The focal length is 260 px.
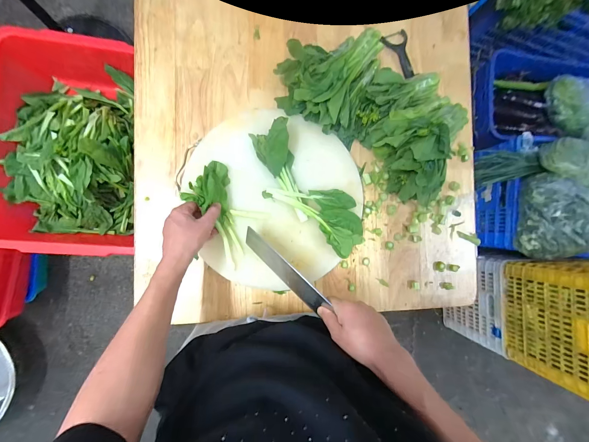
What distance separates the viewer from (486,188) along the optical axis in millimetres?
1184

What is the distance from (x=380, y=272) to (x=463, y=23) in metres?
0.665

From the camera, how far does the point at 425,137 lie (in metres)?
0.511

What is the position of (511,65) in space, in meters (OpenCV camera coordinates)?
(1.060, -0.758, 1.285)

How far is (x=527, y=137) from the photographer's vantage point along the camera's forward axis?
3.559ft

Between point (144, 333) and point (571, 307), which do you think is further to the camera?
point (571, 307)

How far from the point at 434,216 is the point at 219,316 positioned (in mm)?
542

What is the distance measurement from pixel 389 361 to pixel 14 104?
105.8 cm

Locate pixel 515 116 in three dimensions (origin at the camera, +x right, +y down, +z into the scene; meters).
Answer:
(1.151, -0.546, 1.369)

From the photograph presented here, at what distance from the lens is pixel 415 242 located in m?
0.616

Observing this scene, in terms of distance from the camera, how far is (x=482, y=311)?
1176 millimetres

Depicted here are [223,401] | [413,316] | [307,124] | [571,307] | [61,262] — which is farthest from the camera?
[413,316]

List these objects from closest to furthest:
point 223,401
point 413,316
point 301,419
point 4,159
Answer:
point 301,419 → point 223,401 → point 4,159 → point 413,316

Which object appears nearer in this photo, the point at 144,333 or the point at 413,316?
the point at 144,333

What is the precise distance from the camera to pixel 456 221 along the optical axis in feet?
2.101

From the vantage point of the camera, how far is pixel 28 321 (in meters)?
1.151

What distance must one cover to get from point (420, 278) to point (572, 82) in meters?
1.451

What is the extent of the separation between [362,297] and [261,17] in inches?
26.62

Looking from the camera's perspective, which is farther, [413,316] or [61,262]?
[413,316]

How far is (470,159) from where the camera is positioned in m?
0.646

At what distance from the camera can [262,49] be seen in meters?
0.593

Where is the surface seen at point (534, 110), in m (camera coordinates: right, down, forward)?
(1.209, -0.555, 1.325)

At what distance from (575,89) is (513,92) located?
0.233m
